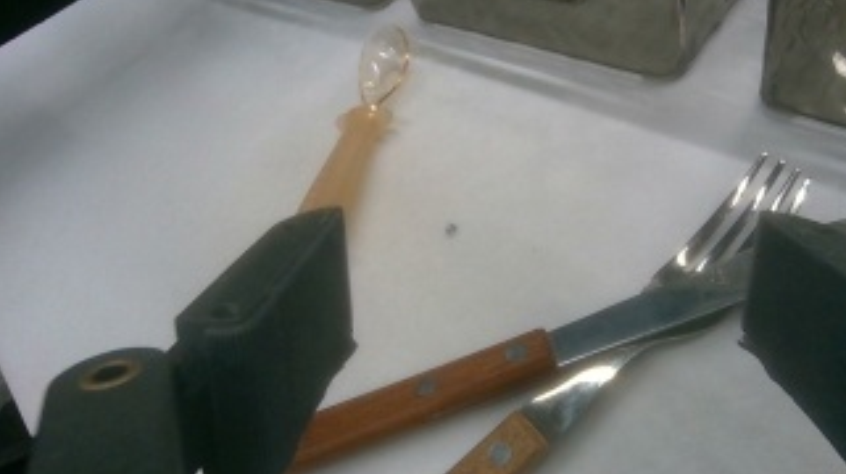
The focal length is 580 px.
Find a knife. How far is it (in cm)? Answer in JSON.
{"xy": [676, 306], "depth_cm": 15.9}
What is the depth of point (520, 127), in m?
0.234
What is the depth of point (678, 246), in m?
0.181
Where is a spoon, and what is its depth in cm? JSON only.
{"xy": [386, 59], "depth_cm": 28.1}
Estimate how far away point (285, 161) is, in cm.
26.1
